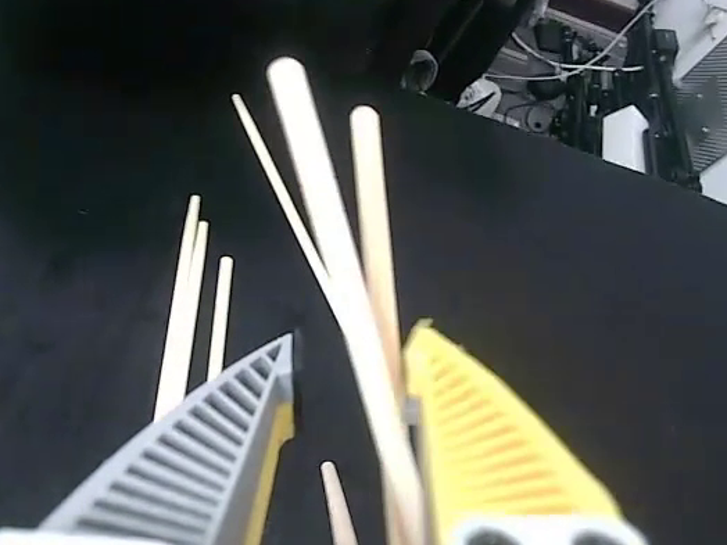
Estimate the distance that separates point (247, 312) and point (39, 454). [centimetres]
12.8 centimetres
depth of point (52, 201)
[centimetres]
38.0 centimetres
How far is point (181, 372) from me, looking through this camera, in centimetres?
34.7 centimetres
